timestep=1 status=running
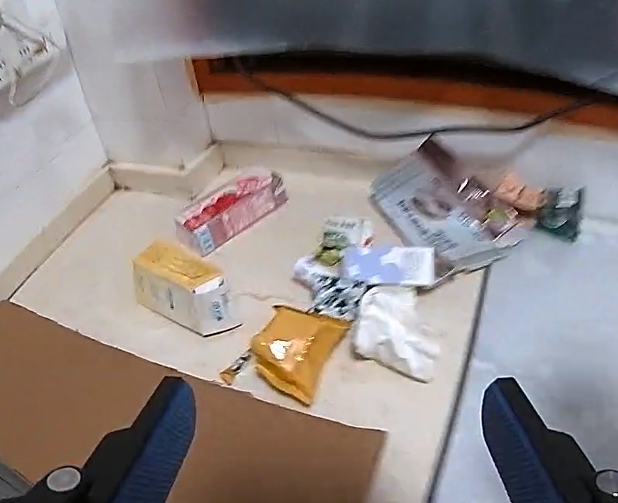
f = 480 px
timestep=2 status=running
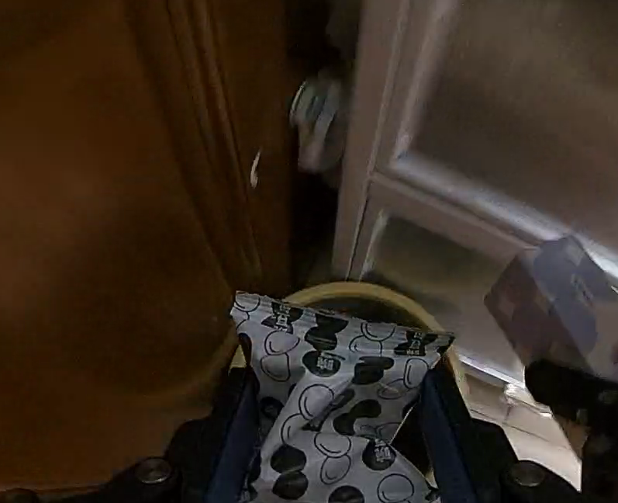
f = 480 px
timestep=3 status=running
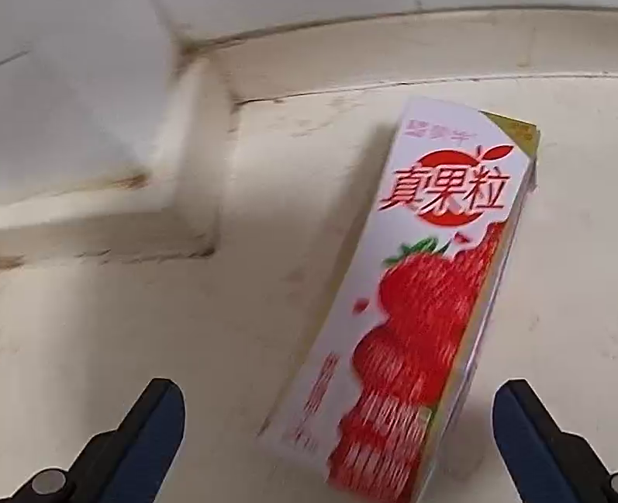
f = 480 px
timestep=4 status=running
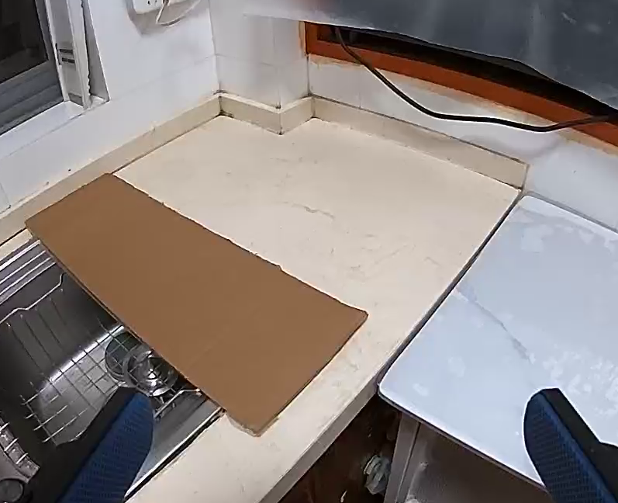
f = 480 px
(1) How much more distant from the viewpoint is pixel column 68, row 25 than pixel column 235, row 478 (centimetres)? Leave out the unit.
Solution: 23.6
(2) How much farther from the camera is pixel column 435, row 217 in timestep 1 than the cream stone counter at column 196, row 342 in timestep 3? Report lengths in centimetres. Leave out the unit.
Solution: 32.8
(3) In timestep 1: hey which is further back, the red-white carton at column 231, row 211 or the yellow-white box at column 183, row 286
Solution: red-white carton
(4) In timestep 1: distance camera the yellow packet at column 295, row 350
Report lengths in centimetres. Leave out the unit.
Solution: 36.6
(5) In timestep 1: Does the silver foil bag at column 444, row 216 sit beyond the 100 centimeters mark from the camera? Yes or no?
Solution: No
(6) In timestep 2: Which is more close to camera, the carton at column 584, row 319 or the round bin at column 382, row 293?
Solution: carton
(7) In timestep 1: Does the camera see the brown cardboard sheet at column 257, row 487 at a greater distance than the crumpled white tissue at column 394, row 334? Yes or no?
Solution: No
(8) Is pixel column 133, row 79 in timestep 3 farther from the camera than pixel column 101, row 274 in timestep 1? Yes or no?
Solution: No
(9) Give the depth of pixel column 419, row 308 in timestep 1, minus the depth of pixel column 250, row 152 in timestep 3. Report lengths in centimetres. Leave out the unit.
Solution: 21.9
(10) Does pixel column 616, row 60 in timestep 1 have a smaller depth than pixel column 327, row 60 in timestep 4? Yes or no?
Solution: Yes
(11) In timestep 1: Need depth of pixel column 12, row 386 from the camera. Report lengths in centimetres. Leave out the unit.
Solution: 41.0
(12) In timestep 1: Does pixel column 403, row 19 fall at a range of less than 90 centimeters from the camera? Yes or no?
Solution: Yes
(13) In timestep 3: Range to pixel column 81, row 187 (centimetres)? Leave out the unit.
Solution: 19.1
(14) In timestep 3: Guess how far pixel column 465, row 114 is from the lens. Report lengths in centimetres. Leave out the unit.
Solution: 15.5
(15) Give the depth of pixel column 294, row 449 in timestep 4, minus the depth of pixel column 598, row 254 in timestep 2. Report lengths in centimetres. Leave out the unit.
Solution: 8.3
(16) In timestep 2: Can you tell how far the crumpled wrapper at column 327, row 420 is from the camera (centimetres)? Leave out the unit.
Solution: 10.1
